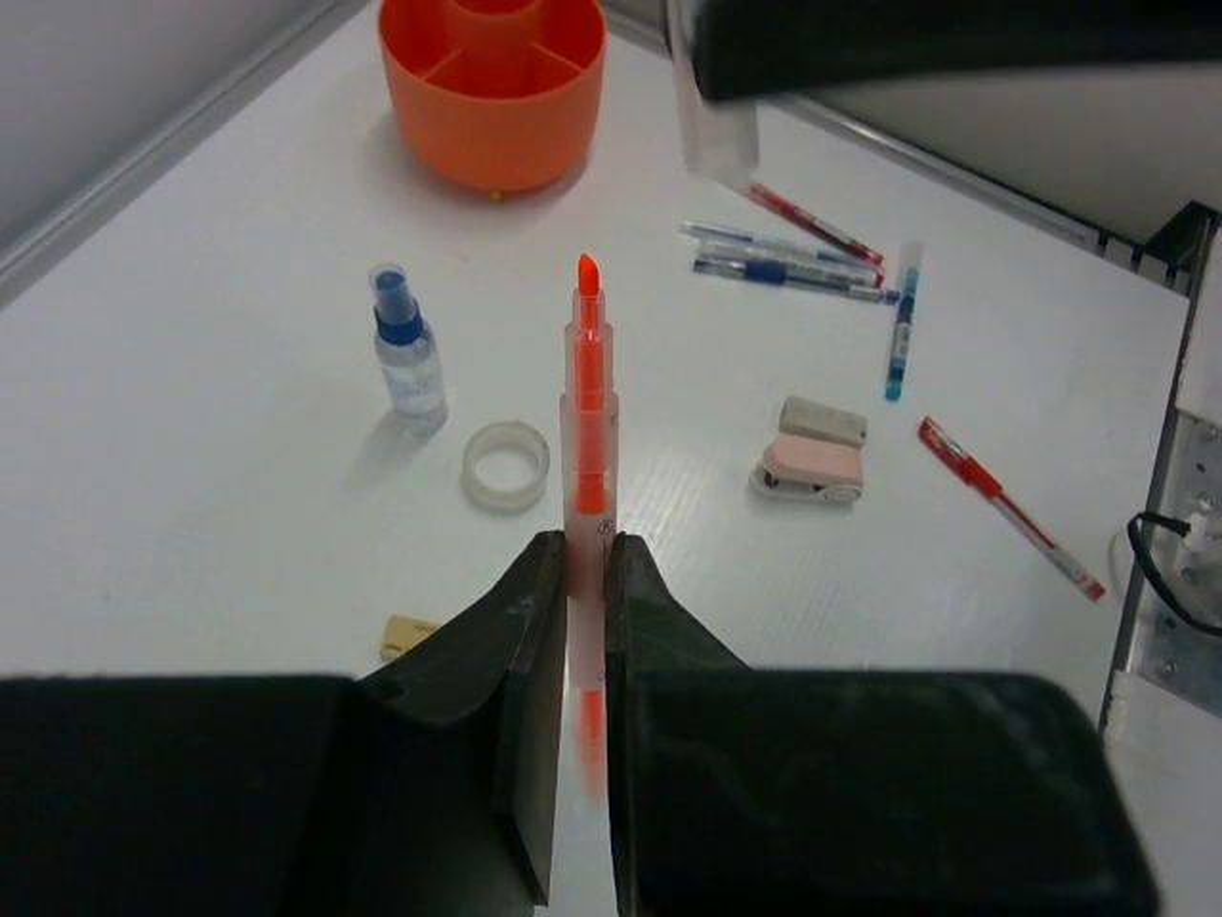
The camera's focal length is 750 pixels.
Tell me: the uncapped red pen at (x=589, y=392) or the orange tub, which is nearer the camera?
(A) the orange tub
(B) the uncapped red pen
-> B
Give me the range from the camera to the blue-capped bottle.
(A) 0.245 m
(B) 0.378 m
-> B
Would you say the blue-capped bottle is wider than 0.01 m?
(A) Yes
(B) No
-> A
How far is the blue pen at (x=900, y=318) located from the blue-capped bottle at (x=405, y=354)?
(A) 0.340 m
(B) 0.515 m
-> A
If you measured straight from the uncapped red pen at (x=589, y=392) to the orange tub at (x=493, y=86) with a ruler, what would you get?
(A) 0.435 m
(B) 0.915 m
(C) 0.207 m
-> A
